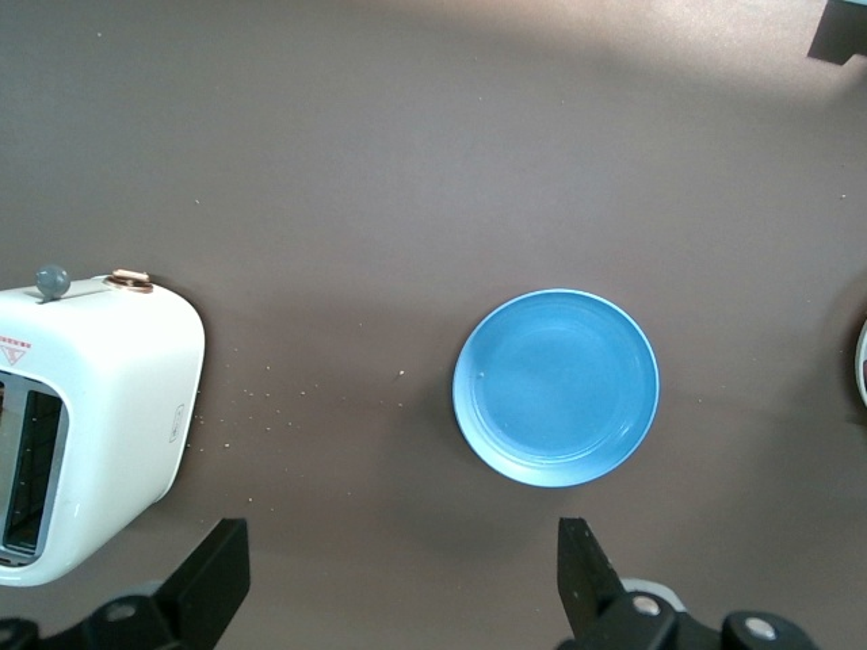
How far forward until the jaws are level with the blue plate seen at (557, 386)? 36.3 cm.
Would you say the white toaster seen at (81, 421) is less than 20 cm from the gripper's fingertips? No.
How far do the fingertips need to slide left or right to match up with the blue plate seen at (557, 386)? Right by 13.0 cm.
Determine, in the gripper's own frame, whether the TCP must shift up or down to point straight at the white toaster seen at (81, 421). Down.
